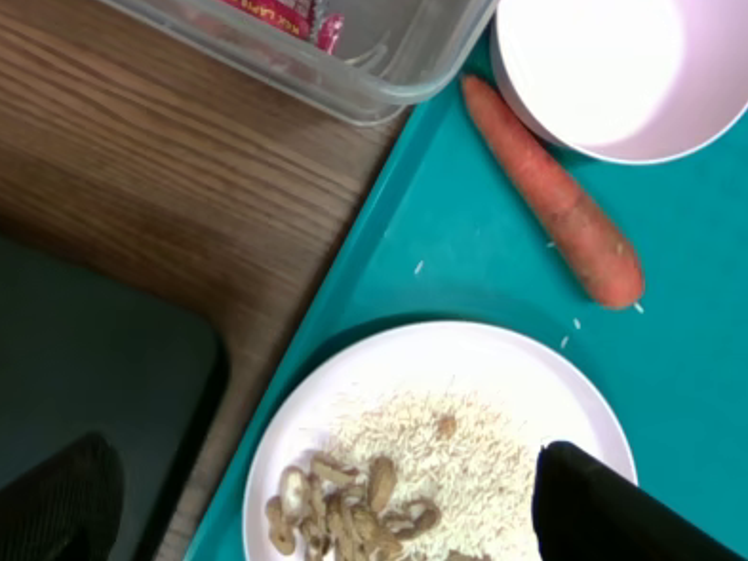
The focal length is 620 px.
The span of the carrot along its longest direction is 4.9 inches.
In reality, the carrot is 0.9 inches wide.
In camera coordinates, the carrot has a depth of 11.0 inches.
